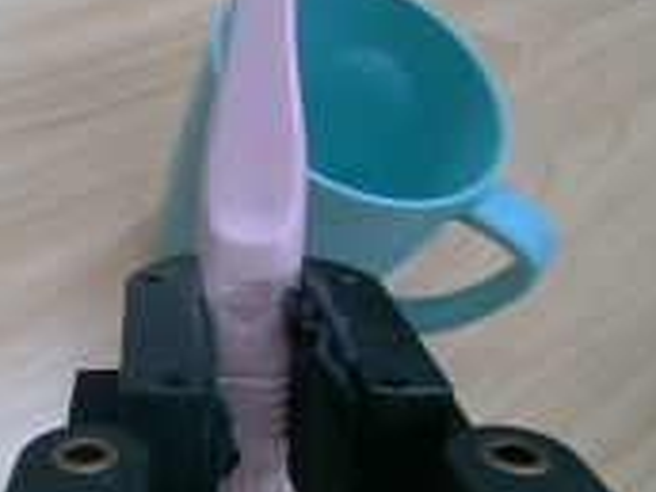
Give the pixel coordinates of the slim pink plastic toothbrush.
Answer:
(253, 146)

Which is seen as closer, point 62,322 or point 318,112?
point 62,322

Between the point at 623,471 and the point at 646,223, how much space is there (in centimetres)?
13.4

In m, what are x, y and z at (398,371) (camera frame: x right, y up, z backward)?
(0.006, -0.012, -0.083)

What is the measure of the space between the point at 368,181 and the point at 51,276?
114 mm

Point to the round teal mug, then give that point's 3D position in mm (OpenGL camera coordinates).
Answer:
(394, 146), at (20, 32, -285)

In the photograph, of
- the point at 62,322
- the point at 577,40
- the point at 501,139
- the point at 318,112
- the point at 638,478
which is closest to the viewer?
the point at 501,139

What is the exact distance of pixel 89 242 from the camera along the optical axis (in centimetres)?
28.8

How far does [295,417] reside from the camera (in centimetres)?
9.7

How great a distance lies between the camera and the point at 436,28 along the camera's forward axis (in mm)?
268

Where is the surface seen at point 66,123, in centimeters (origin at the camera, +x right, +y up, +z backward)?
(-10.1, 4.8, -31.3)

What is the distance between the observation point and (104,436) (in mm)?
72

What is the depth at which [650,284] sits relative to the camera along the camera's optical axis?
397mm

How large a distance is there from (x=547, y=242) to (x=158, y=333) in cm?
18.0

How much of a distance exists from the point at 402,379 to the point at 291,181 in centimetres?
3.0

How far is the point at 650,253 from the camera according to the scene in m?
0.409

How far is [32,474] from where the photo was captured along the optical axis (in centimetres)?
6.5

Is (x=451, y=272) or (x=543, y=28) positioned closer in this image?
(x=451, y=272)

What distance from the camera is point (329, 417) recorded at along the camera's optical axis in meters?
0.087
